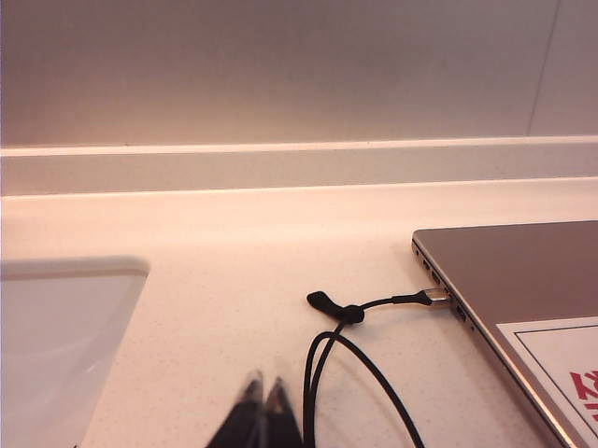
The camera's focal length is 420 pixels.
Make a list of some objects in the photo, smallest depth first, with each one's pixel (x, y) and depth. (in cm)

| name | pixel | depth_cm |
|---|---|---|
| black usb cable | [350, 315] | 29.3 |
| gray laptop | [527, 293] | 29.3 |

